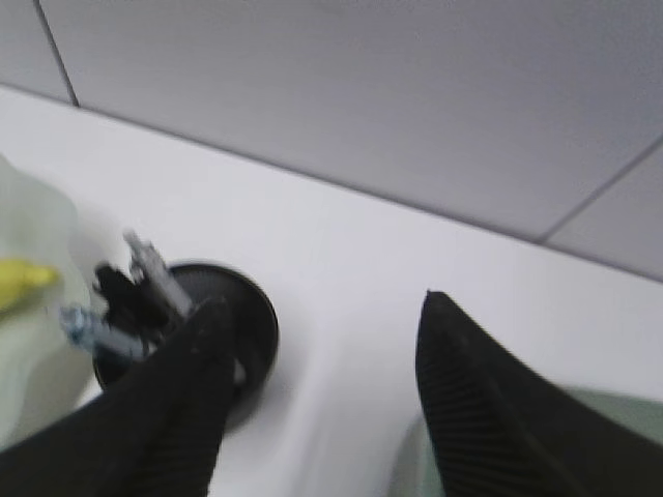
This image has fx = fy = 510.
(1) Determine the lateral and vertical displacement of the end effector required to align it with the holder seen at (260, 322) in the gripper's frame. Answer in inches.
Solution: 1.2 inches to the left, 2.8 inches down
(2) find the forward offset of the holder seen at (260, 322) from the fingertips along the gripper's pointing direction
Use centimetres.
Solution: approx. 10.9 centimetres
